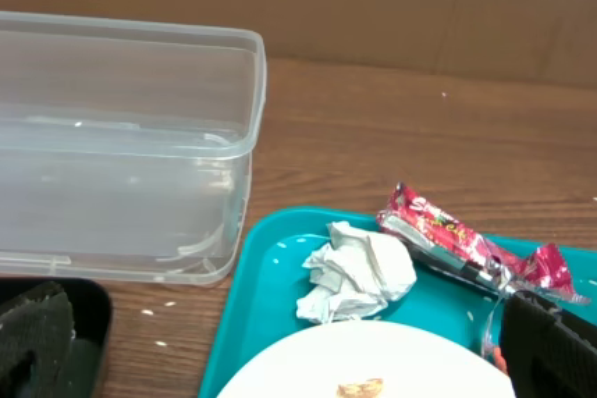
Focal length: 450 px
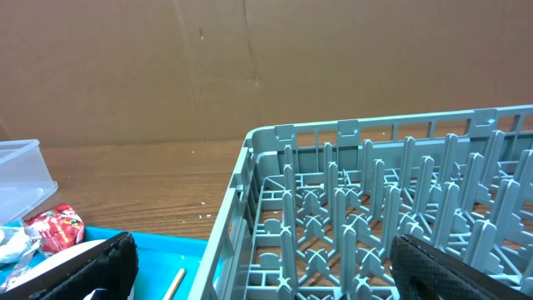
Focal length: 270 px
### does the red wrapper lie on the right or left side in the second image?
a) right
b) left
b

